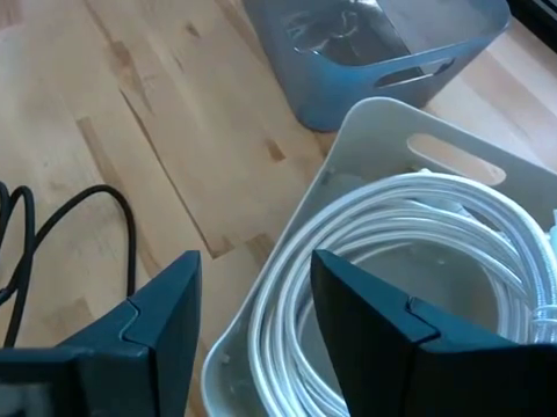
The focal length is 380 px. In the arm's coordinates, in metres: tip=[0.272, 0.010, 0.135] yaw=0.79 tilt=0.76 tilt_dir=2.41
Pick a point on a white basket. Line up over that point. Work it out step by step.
White basket: at (405, 162)
Going straight down, the gripper lands at: (259, 316)
Gap right in the picture ≈ 0.097 m
Gap up in the picture ≈ 0.096 m
Picture right, in the arm's axes = (cos(yaw), sin(yaw)) = (cos(0.79), sin(0.79)) = (0.704, 0.710)
Picture up, in the arm's axes = (-sin(yaw), cos(yaw)) = (-0.710, 0.704)
Move = gap right * picture right + gap up * picture up = 0.097 * (0.704, 0.710) + 0.096 * (-0.710, 0.704) = (0.000, 0.136) m
Target = tip + move = (0.272, 0.010) + (0.000, 0.136) = (0.272, 0.146) m
Distance to move = sqrt(0.000^2 + 0.136^2) = 0.136 m
Lined up before moving (within 0.02 m)? 0.136 >= 0.02, so no
